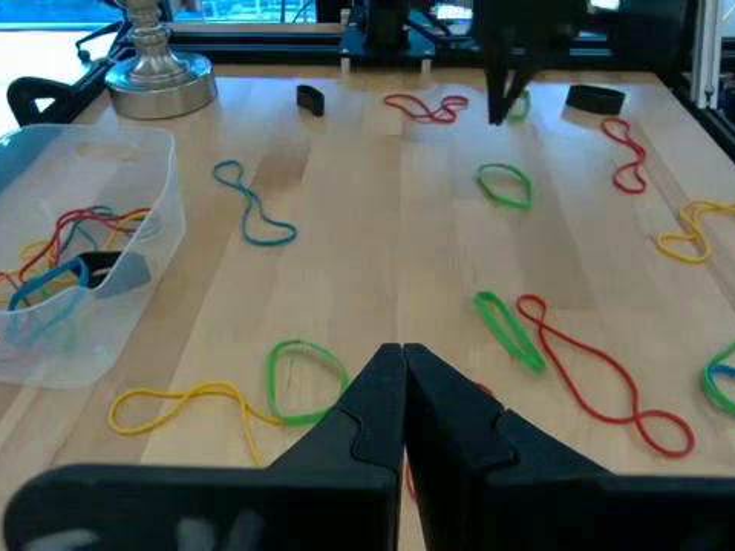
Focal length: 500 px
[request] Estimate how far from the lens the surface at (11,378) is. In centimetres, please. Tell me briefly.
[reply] Roughly 29.6cm.
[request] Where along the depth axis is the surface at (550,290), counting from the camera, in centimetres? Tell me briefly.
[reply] Approximately 36.9cm.
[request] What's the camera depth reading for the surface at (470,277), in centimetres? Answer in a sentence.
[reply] The camera is 37.7cm from the surface at (470,277).
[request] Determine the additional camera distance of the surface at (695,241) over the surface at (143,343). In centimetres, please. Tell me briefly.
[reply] 8.8cm, approximately.
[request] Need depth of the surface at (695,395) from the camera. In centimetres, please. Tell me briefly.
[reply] Roughly 30.6cm.
